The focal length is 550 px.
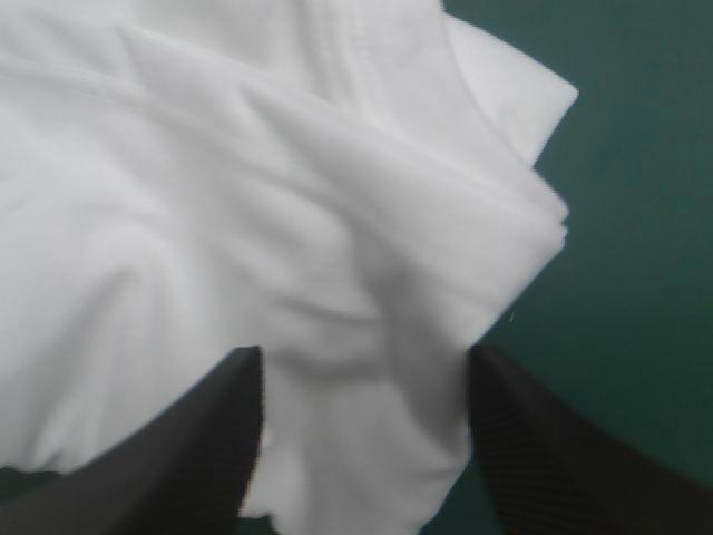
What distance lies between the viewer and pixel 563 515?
0.234ft

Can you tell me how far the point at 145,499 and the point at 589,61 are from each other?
0.581 ft

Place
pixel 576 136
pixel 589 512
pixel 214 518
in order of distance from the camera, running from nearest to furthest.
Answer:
pixel 589 512 < pixel 214 518 < pixel 576 136

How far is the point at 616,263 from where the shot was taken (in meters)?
0.187

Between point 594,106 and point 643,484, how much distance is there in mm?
142

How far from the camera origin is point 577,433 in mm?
83

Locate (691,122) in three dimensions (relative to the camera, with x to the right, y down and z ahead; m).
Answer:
(0.110, -0.039, 0.182)

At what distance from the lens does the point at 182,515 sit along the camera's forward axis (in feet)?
0.242

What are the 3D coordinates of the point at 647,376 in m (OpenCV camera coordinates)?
(0.101, 0.046, 0.191)

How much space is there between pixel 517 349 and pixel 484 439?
89mm

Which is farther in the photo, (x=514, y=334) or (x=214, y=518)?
(x=514, y=334)

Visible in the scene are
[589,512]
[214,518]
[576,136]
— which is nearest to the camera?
[589,512]

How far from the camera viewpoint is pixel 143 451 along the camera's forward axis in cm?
7.9

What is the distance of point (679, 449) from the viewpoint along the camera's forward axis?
0.633ft

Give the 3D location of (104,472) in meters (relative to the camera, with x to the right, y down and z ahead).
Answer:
(-0.033, 0.031, 0.074)

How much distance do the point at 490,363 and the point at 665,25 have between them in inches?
5.50

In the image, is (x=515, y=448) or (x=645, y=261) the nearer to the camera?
(x=515, y=448)

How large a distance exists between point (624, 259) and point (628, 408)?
52 mm

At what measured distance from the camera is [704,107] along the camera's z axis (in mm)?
181

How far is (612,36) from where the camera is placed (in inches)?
7.09

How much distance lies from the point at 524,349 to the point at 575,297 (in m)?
0.025

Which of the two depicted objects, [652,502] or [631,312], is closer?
[652,502]

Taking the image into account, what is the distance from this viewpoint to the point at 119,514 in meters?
0.063
